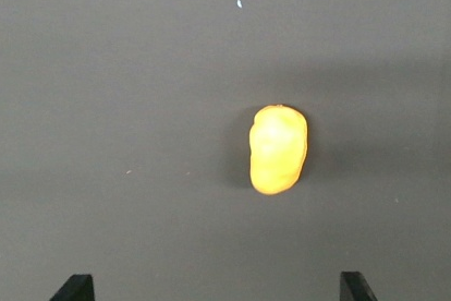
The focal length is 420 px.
measured depth of the potato ... 16 inches.
width across the potato ... 2 inches.
the potato longest dimension ... 4 inches.
